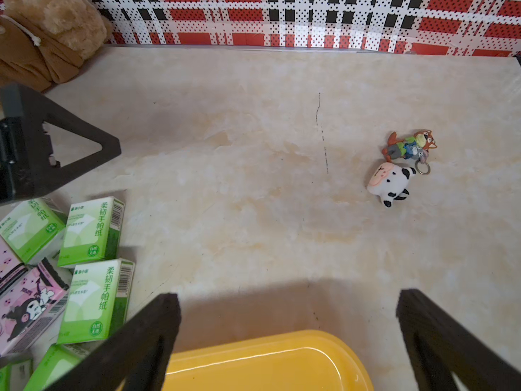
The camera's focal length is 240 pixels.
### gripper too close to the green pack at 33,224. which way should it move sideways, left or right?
right

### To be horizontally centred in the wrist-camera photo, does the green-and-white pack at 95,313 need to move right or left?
right

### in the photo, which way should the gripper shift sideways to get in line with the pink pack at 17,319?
left

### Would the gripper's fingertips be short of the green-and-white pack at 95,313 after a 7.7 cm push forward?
yep

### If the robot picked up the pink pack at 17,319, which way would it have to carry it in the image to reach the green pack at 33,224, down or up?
up

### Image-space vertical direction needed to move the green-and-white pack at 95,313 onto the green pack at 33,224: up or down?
up

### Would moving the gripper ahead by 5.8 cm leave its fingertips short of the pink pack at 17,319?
yep

